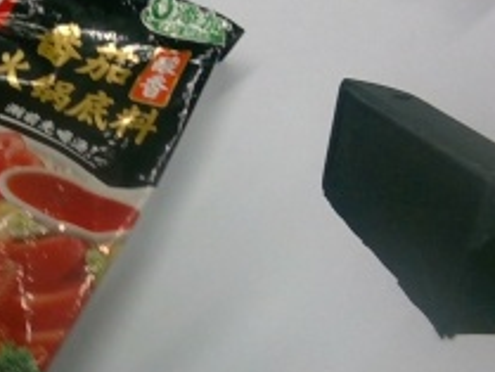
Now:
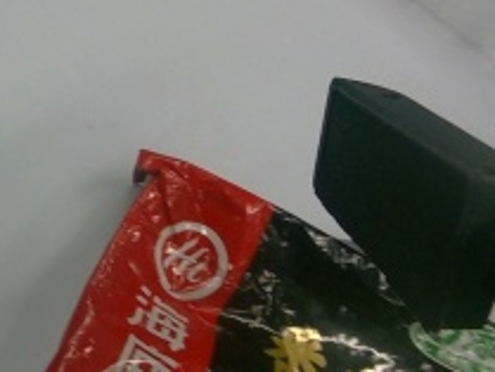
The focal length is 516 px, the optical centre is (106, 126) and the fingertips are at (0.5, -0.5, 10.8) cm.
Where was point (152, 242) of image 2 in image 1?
out of view
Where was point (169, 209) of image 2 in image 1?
out of view
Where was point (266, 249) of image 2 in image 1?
out of view
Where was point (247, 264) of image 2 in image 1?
out of view
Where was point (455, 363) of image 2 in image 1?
[169, 30]
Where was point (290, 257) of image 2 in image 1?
out of view
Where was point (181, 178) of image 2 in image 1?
out of view
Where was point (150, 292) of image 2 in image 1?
out of view
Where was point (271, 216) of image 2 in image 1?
out of view
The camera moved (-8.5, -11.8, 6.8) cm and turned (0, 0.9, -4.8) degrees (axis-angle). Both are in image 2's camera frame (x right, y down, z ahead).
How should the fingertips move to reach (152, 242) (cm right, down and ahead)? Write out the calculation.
In image 1: out of view, so can't triangulate
Depth by eye ≈ 17.4 cm
Right of the camera = (x - centre x) × depth / focal length = (152 - 106) × 17.4 / 516 = 1.6 cm
Down from the camera = (y - centre y) × depth / focal length = (242 - 126) × 17.4 / 516 = 3.9 cm
Offset = (right, down, depth) - fingertips = (1.6, 3.9, 17.4) - (0.5, -0.5, 10.8) = (1.1, 4.4, 6.6) cm
Between the fingers? no
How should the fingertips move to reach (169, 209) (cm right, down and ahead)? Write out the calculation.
In image 1: out of view, so can't triangulate
Depth by eye ≈ 17.9 cm
Right of the camera = (x - centre x) × depth / focal length = (169 - 106) × 17.9 / 516 = 2.2 cm
Down from the camera = (y - centre y) × depth / focal length = (209 - 126) × 17.9 / 516 = 2.9 cm
Offset = (right, down, depth) - fingertips = (2.2, 2.9, 17.9) - (0.5, -0.5, 10.8) = (1.7, 3.4, 7.1) cm
Between the fingers? no
